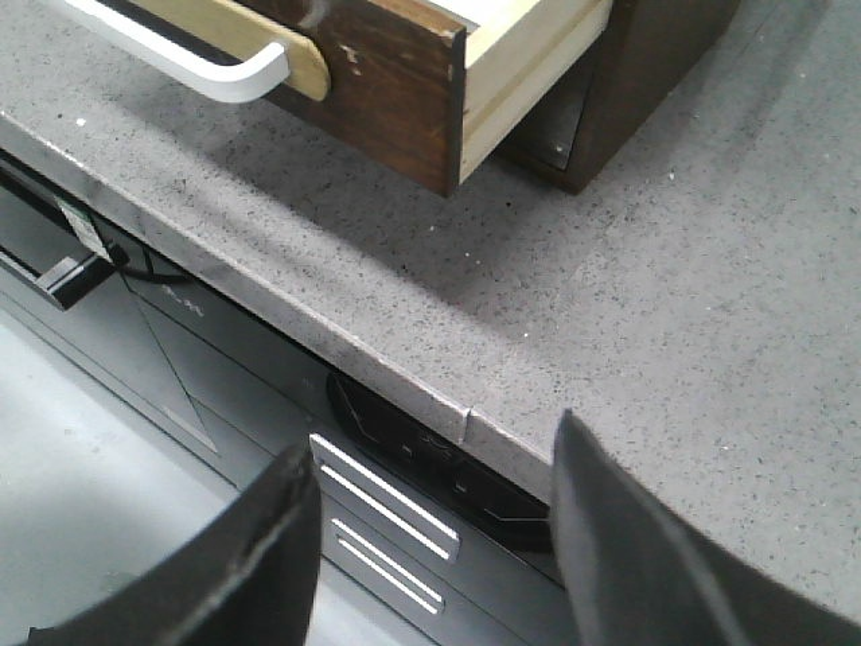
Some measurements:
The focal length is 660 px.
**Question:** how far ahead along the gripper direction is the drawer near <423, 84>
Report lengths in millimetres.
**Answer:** 147 mm

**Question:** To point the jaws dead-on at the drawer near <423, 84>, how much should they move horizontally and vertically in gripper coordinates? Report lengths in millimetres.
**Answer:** Left 5 mm; up 62 mm

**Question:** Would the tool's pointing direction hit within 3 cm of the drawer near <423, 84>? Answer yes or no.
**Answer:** No

